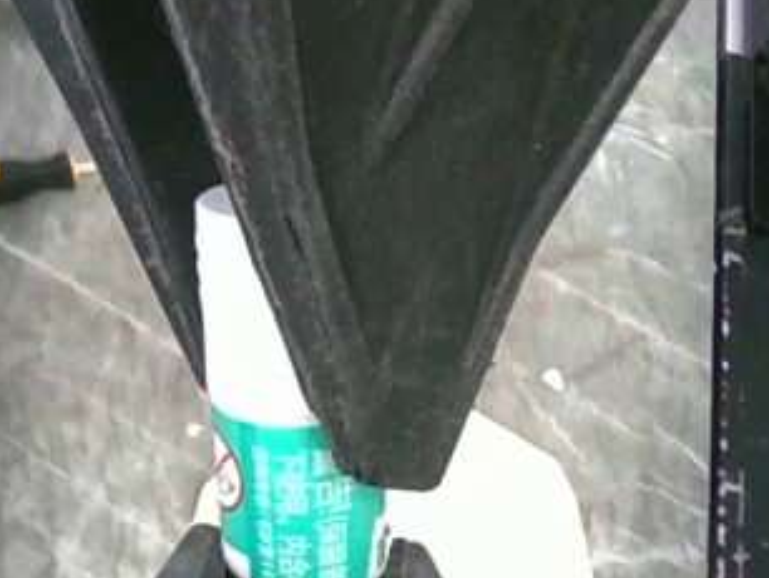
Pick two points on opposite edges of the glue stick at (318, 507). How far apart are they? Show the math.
Physical size ≈ 1.8 cm
Endpoints: (222, 515), (382, 502)
Size in the image = √((382 − 222)² + (515 − 502)²) = 161 px
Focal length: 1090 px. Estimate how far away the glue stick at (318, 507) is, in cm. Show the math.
Depth = focal length × physical size ÷ size in the image = 1090 × 1.8 ÷ 161 = 12.2 cm
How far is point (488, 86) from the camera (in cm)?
9.6
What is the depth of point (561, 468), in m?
0.467
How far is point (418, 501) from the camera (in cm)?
45.4
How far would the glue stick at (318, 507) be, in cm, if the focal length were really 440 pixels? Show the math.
Depth = focal length × physical size ÷ size in the image = 440 × 1.8 ÷ 161 = 4.9 cm
